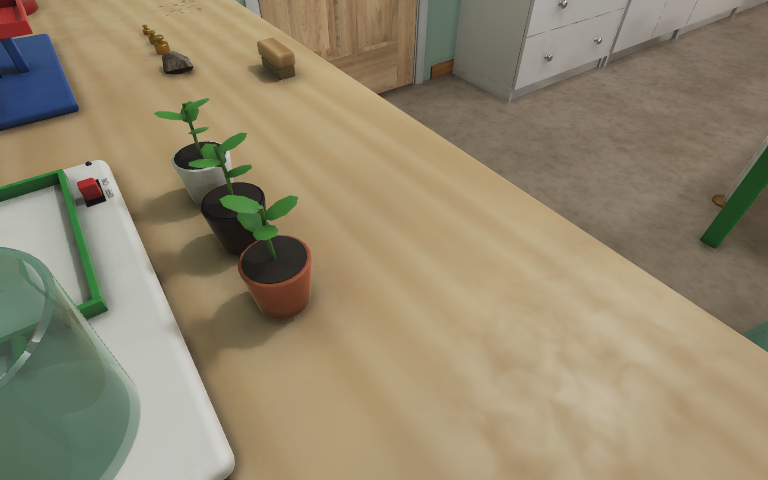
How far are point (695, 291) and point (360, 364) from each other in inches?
55.44

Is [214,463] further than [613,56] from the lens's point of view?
No

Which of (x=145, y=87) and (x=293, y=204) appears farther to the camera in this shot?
(x=145, y=87)

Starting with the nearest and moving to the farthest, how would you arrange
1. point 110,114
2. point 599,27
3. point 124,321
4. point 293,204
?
point 293,204 → point 124,321 → point 110,114 → point 599,27

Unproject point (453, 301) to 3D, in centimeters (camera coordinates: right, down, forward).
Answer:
(5.4, 4.8, 33.3)

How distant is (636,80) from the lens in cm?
238.1

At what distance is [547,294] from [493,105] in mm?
2010

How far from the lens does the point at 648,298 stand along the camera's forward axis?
0.336 m

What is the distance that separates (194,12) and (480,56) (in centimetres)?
171.5

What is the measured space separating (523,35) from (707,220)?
43.21 inches

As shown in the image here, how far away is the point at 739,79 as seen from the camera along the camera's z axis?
239.5cm

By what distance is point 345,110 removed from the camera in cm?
55.1

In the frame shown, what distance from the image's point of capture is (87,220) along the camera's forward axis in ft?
1.208

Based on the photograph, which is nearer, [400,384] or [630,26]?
[400,384]

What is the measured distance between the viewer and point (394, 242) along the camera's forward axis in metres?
0.379

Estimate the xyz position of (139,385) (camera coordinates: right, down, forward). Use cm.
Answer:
(-14.9, 8.9, 26.1)

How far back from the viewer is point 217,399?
0.276 metres

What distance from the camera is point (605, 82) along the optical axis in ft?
7.746

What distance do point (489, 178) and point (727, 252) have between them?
1.434 m

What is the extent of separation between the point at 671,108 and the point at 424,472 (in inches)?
98.61

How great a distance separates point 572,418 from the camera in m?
0.268

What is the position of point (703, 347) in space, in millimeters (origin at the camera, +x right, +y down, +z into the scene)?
(227, 76, 304)

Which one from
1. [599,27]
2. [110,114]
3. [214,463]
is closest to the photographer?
[214,463]
